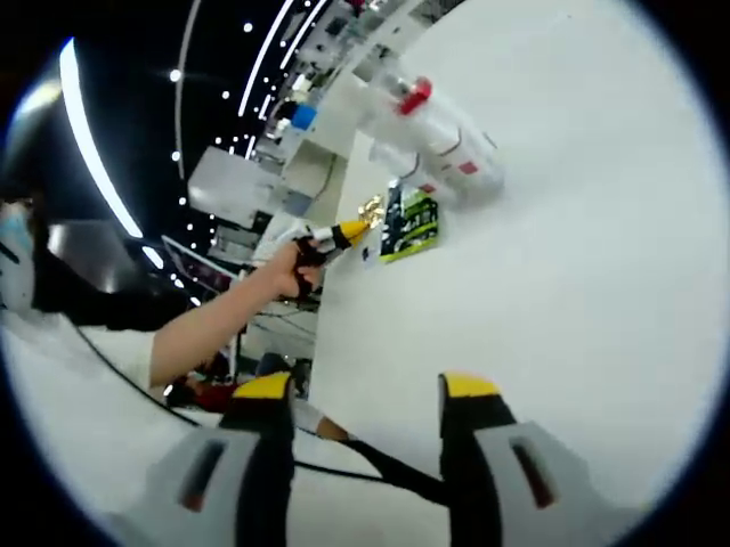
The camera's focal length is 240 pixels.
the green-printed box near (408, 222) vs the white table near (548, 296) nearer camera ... the white table
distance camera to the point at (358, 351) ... 363 mm
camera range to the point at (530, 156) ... 187 mm
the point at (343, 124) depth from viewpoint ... 2403 mm
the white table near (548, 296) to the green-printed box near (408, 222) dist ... 222 mm
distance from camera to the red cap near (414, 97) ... 166 mm
